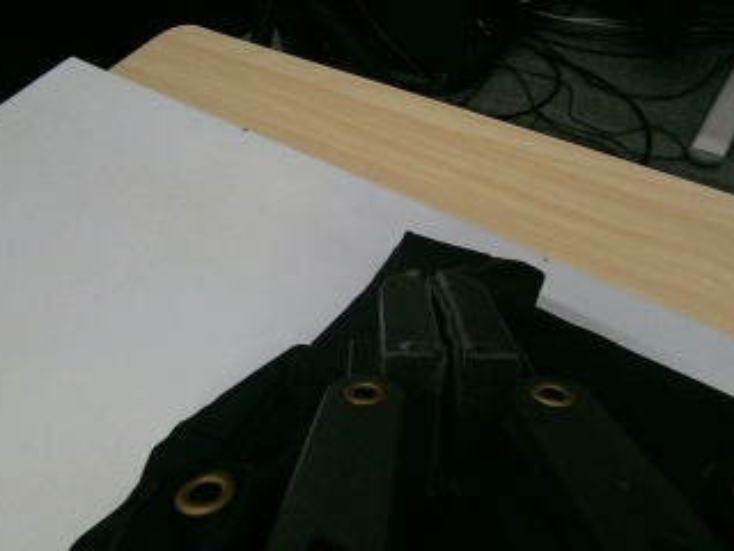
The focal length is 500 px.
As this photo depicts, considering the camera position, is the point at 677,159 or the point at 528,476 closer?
the point at 528,476

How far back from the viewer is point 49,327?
25.2 cm

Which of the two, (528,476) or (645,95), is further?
(645,95)

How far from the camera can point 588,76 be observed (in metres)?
1.305

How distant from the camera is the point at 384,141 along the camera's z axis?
1.051 ft

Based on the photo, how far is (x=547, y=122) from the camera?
1239 mm

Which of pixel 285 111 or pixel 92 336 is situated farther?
pixel 285 111

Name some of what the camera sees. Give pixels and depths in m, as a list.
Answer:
- bare wooden strip (602,216): 0.259 m

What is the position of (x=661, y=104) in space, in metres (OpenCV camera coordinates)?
(0.727, -0.421, 1.204)

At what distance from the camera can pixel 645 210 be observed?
0.256m

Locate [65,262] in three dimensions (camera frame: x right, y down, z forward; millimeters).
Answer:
(-166, -7, 277)

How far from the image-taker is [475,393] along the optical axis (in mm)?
77

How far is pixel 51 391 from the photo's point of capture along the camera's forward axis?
23.0 centimetres

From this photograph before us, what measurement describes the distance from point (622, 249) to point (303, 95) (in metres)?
0.241

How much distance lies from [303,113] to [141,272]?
160mm

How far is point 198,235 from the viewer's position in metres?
0.271

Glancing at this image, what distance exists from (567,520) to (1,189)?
1.253 feet

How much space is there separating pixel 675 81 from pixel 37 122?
55.04 inches
